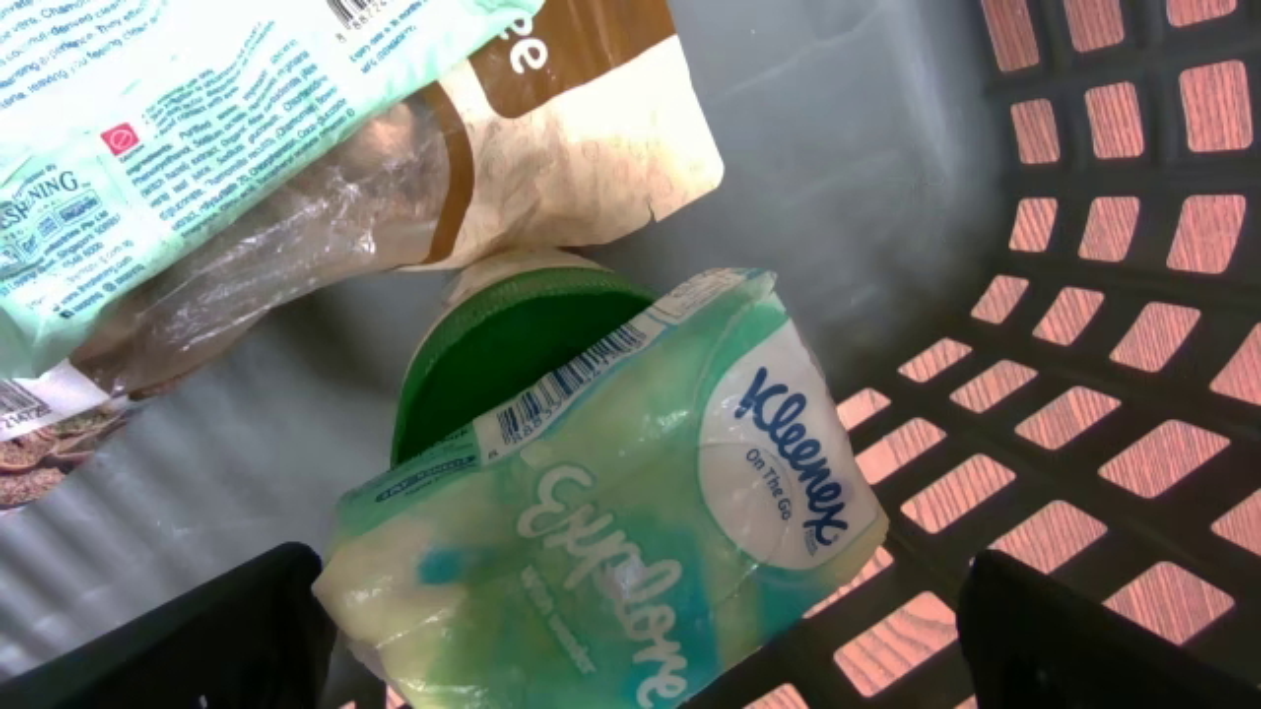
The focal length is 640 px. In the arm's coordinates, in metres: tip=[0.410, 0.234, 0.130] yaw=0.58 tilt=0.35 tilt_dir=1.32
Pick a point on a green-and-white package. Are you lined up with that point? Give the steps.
Green-and-white package: at (623, 528)
Spot straight below the gripper: (626, 582)
Error right in the picture ≈ -0.003 m
Error up in the picture ≈ 0.014 m
Picture right, in the arm's axes = (cos(yaw), sin(yaw)) = (cos(0.58), sin(0.58)) = (0.836, 0.548)
Picture up, in the arm's axes = (-sin(yaw), cos(yaw)) = (-0.548, 0.836)
Move = error right · picture right + error up · picture up = -0.003 · (0.836, 0.548) + 0.014 · (-0.548, 0.836) = (-0.010, 0.010) m
Target = tip + move = (0.410, 0.234) + (-0.010, 0.010) = (0.400, 0.244) m
Length of the move = √((-0.010)² + 0.010²) = 0.014 m
Lined up (within 0.02 m)? 0.014 < 0.02, so yes
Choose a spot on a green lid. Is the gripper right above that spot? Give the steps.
Green lid: at (544, 314)
Spot straight below the gripper: (626, 582)
Error right in the picture ≈ -0.008 m
Error up in the picture ≈ 0.037 m
Picture right, in the arm's axes = (cos(yaw), sin(yaw)) = (cos(0.58), sin(0.58)) = (0.836, 0.548)
Picture up, in the arm's axes = (-sin(yaw), cos(yaw)) = (-0.548, 0.836)
Move = error right · picture right + error up · picture up = -0.008 · (0.836, 0.548) + 0.037 · (-0.548, 0.836) = (-0.027, 0.027) m
Target = tip + move = (0.410, 0.234) + (-0.027, 0.027) = (0.383, 0.261) m
Length of the move = √((-0.027)² + 0.027²) = 0.038 m
Lined up (within 0.02 m)? 0.038 ≥ 0.02, so no
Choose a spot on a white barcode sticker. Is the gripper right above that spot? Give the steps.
White barcode sticker: at (54, 396)
Spot straight below the gripper: (626, 582)
Error right in the picture ≈ -0.107 m
Error up in the picture ≈ 0.015 m
Picture right, in the arm's axes = (cos(yaw), sin(yaw)) = (cos(0.58), sin(0.58)) = (0.836, 0.548)
Picture up, in the arm's axes = (-sin(yaw), cos(yaw)) = (-0.548, 0.836)
Move = error right · picture right + error up · picture up = -0.107 · (0.836, 0.548) + 0.015 · (-0.548, 0.836) = (-0.098, -0.046) m
Target = tip + move = (0.410, 0.234) + (-0.098, -0.046) = (0.312, 0.188) m
Length of the move = √((-0.098)² + (-0.046)²) = 0.108 m
Lined up (within 0.02 m)? 0.108 ≥ 0.02, so no
